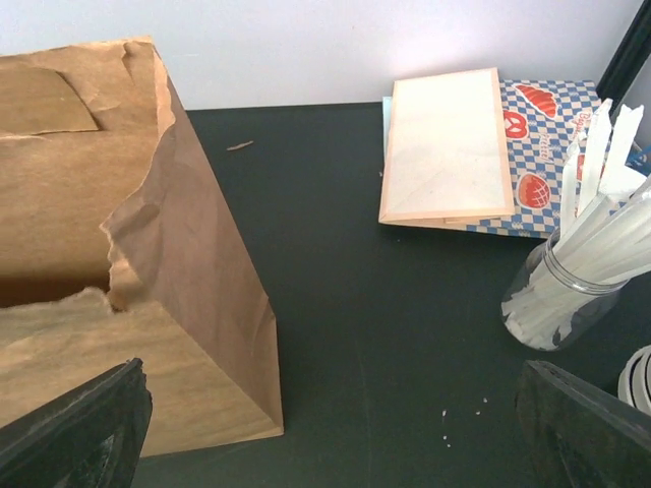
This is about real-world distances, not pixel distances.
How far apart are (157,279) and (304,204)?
0.384m

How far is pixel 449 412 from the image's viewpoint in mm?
366

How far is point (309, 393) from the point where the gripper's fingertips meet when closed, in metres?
0.313

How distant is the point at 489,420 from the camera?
35.9 cm

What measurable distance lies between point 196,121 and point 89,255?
389 mm

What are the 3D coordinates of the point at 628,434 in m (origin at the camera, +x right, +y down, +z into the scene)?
(0.047, 0.029, 0.060)

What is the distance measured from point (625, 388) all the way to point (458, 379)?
0.140m

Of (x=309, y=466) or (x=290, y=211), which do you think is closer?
(x=309, y=466)

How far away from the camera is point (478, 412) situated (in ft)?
1.194

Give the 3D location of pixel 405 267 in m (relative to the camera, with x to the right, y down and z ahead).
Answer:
(0.096, 0.026, 0.458)

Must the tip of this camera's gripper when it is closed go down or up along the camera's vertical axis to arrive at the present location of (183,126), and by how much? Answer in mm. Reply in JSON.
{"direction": "up", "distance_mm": 91}

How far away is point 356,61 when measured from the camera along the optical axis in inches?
23.65

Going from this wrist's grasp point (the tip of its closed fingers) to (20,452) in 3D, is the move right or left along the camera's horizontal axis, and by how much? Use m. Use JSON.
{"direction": "left", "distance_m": 0.048}

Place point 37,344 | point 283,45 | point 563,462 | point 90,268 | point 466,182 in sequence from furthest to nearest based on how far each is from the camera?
1. point 283,45
2. point 466,182
3. point 90,268
4. point 37,344
5. point 563,462

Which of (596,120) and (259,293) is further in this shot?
(259,293)

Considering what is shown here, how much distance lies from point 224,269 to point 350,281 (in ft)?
0.750

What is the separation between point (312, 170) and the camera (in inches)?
22.05

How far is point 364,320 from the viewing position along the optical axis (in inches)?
16.76

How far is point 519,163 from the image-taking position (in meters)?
0.493

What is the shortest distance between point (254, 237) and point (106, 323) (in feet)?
1.156

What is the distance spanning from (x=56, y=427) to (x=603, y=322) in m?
0.471

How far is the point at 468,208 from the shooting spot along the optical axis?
446 millimetres

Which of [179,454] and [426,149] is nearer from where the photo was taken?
[179,454]

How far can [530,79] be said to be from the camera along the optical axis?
23.19 inches

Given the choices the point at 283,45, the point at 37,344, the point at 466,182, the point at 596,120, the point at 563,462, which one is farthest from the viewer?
the point at 283,45

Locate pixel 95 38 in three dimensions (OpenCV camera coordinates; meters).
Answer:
(-0.343, -0.314, 0.596)

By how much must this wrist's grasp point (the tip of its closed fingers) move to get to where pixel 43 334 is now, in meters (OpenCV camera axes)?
(-0.111, 0.002, 0.058)
